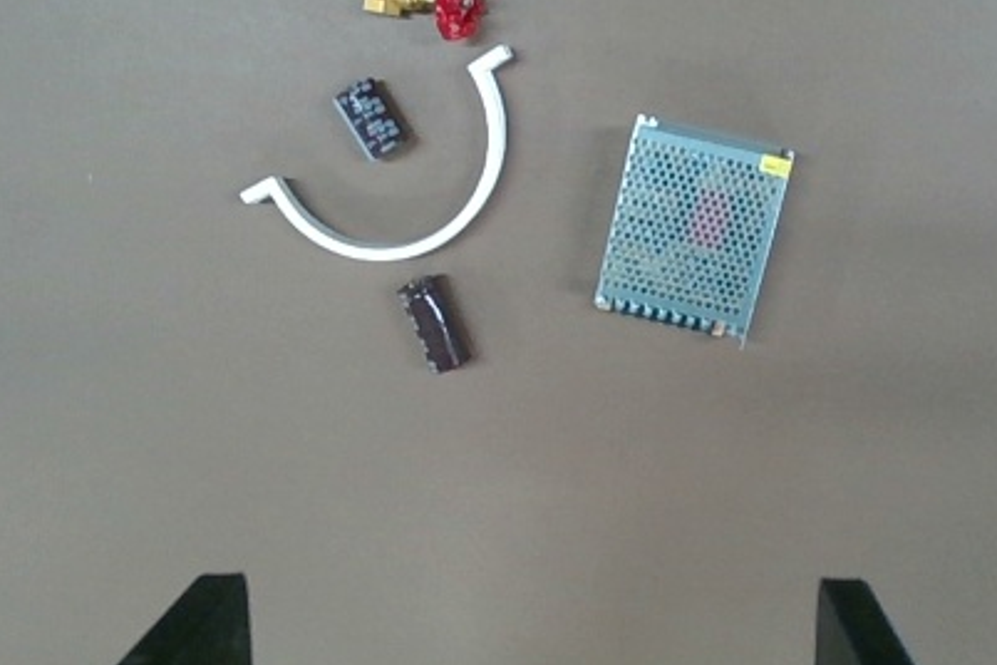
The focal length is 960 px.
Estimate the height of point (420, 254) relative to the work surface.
0 mm
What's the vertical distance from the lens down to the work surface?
635 mm
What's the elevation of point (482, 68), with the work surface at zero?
25 mm
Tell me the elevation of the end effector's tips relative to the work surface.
485 mm
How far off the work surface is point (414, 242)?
23 mm
